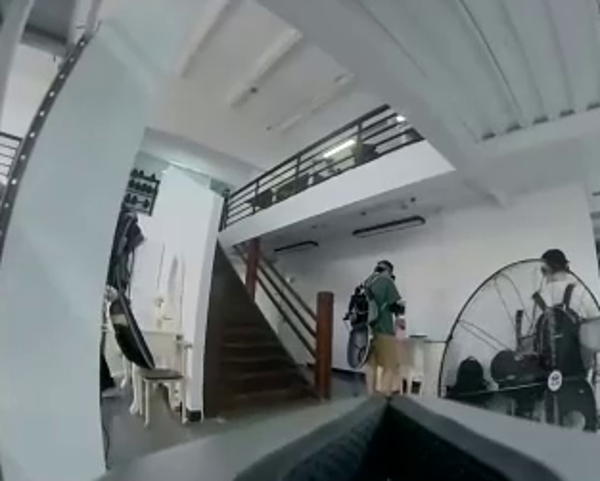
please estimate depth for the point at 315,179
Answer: Depth: 473.3 cm.
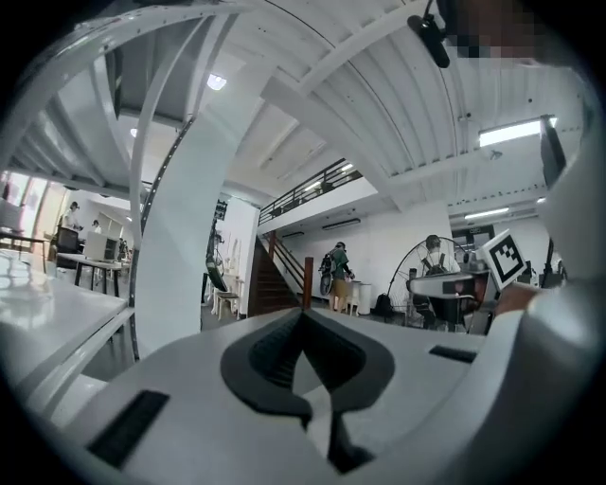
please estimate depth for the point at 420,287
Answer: Depth: 18.2 cm.
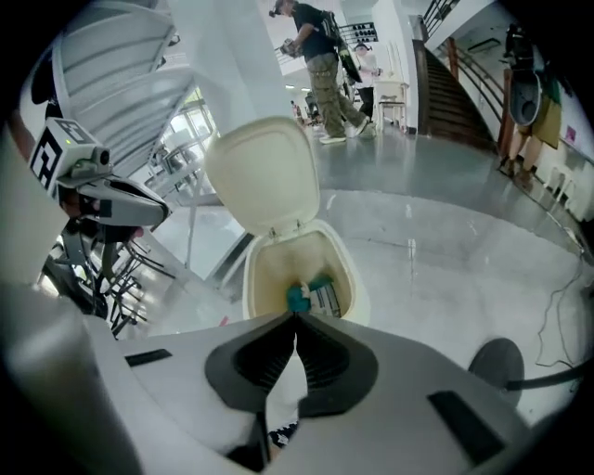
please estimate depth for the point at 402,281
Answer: Depth: 54.7 cm.
